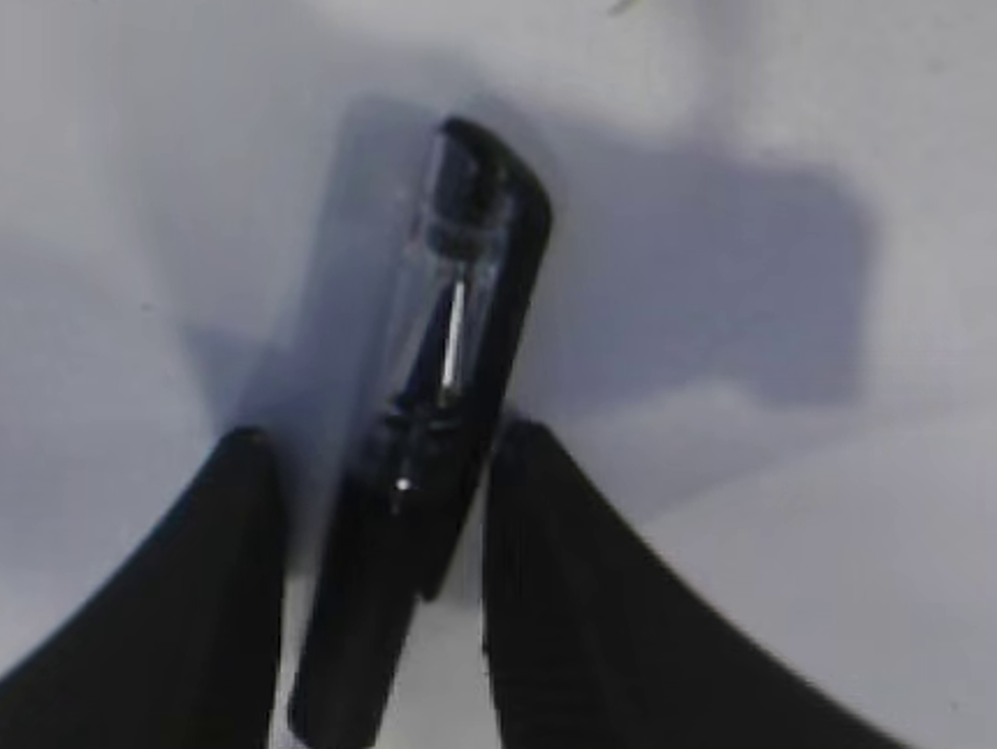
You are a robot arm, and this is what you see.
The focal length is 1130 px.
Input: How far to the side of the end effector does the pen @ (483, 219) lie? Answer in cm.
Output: right: 1.0
